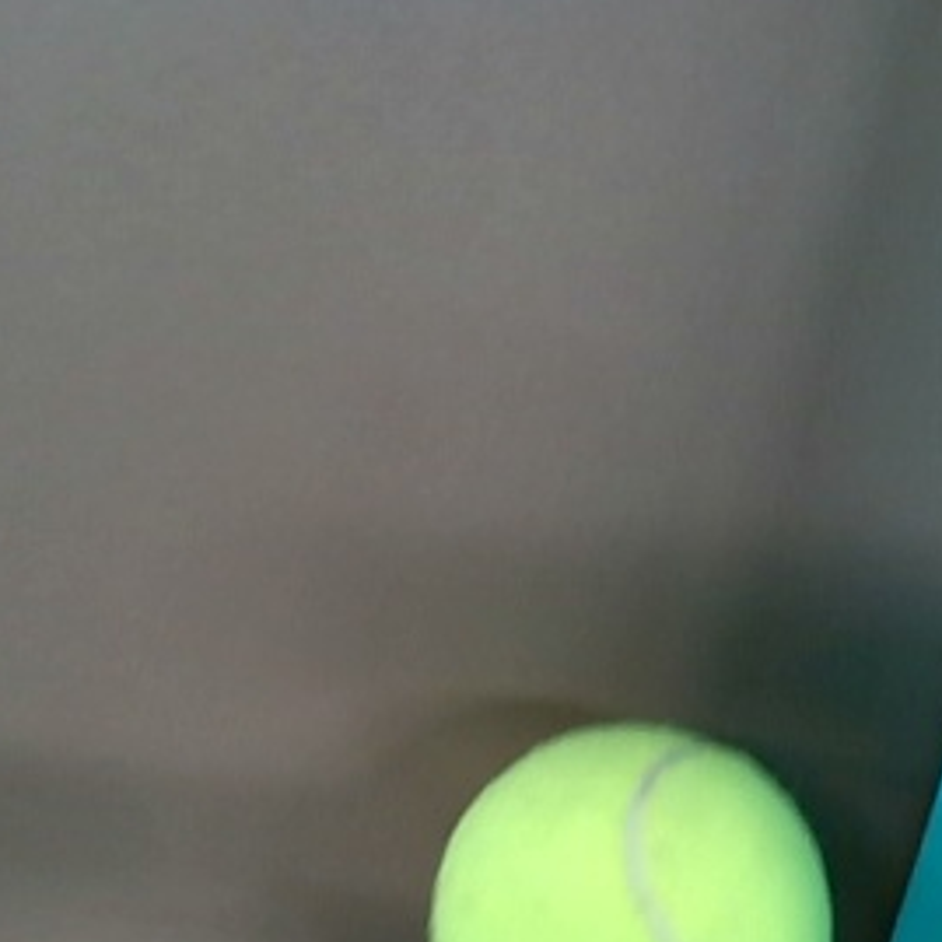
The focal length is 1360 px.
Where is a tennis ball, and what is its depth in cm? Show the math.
Pixel: (635, 926)
Edge pixels: (428, 933), (831, 933)
Size in pixels = 831 - 428 = 403 px
Physical size ≈ 6.9 cm
Depth = focal length · physical size / size in pixels = 1360 · 6.9 / 403 = 23.3 cm
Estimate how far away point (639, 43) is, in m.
0.22
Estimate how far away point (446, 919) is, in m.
0.23
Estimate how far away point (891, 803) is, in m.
0.27
